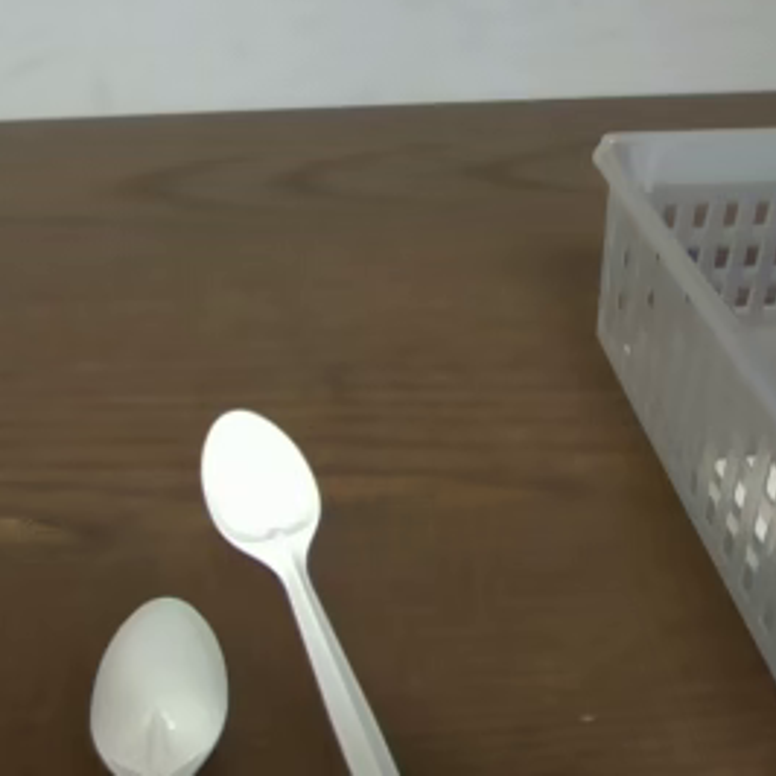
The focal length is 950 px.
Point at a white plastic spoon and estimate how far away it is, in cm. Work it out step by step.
Pixel: (156, 707)
Edge pixels: (94, 687), (226, 687)
Size in pixels = 226 − 94 = 132 px
True size ≈ 3.7 cm
Distance from the camera = focal length × true size / size in pixels = 950 × 3.7 / 132 = 26.6 cm
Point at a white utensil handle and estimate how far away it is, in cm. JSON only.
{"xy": [351, 716], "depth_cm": 26.0}
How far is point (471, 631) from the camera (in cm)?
28.5
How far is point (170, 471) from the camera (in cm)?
34.1
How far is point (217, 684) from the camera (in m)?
0.265
